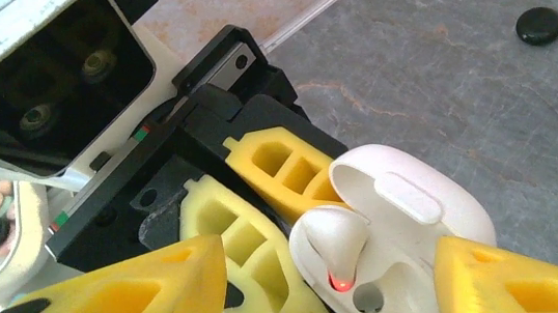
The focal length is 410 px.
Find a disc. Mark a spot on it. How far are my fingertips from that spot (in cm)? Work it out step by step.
Where the fingertips would meet: at (332, 254), depth ≈ 9.3 cm
Disc: at (538, 25), depth ≈ 46.4 cm
Ahead = object depth - fingertip depth = 46.4 - 9.3 = 37.1 cm
Right of the fingertips ≈ 23.9 cm
Down from the fingertips ≈ -12.4 cm
Distance = sqrt(ahead^2 + right^2 + down^2) = sqrt(37.1^2 + 23.9^2 + (-12.4)^2) = 45.8 cm
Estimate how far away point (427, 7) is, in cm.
56.5
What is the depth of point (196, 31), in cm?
66.0
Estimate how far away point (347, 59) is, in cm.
57.5
